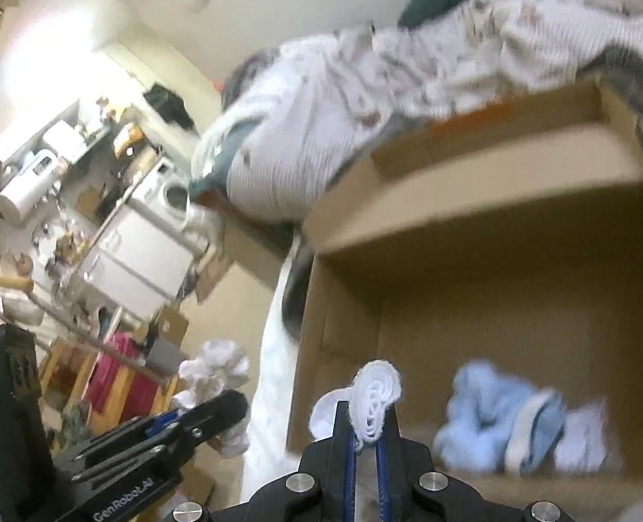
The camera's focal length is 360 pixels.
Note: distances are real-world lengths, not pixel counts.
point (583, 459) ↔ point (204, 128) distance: 3792 mm.
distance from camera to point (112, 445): 169 mm.
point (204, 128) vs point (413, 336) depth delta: 3015 mm.
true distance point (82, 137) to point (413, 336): 3372 mm.
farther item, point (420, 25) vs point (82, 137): Point (82, 137).
